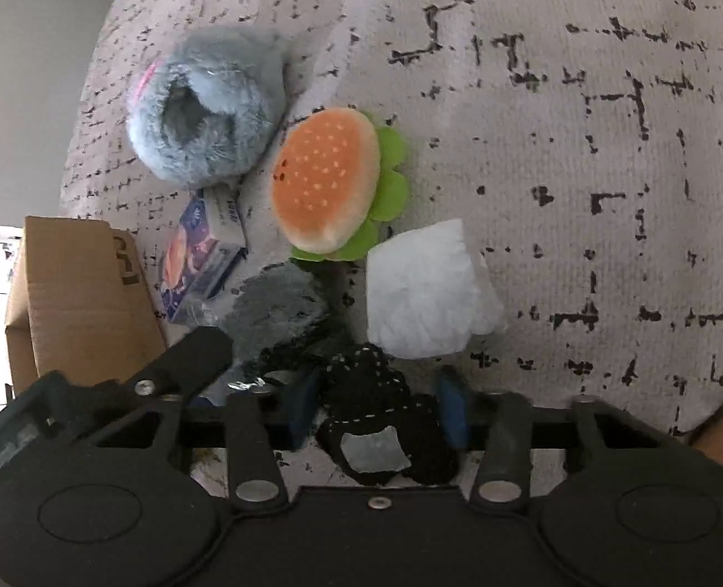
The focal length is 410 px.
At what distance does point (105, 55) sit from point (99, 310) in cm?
35.2

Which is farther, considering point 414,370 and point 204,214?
point 204,214

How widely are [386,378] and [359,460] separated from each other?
30mm

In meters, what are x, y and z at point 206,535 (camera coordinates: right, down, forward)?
(-0.021, 0.033, 0.046)

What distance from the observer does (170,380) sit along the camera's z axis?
0.103 meters

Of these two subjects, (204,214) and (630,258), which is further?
(204,214)

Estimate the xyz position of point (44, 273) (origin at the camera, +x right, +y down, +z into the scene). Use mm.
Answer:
(-208, -10, 212)

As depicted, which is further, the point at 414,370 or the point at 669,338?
the point at 414,370

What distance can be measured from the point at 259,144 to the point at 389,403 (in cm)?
13.6

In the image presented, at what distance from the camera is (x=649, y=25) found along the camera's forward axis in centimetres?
10.3

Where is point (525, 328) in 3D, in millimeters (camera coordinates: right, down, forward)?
(58, 13, 138)

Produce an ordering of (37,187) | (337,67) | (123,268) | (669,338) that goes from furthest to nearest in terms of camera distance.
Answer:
1. (37,187)
2. (123,268)
3. (337,67)
4. (669,338)

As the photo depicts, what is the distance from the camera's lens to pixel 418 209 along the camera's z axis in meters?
0.156

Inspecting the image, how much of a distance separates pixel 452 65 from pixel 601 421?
0.141 m

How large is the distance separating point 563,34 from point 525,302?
105mm

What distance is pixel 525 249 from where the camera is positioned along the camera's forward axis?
0.450 ft

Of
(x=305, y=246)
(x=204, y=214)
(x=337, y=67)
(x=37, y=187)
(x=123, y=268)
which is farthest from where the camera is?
(x=37, y=187)

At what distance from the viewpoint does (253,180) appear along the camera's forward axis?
20.5cm

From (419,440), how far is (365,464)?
0.020 meters

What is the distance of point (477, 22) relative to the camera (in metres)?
0.138

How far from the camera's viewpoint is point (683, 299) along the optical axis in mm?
107

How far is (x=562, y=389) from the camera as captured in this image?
0.438 ft

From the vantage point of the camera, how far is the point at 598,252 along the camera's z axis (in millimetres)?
123
